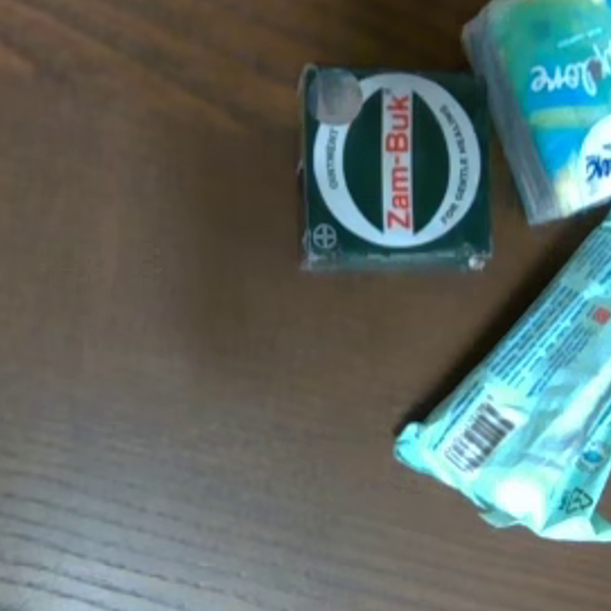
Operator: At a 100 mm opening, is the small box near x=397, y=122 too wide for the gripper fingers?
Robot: No.
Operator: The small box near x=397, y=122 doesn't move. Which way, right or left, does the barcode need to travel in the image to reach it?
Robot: Left.
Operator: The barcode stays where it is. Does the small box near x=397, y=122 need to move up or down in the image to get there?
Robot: Down.
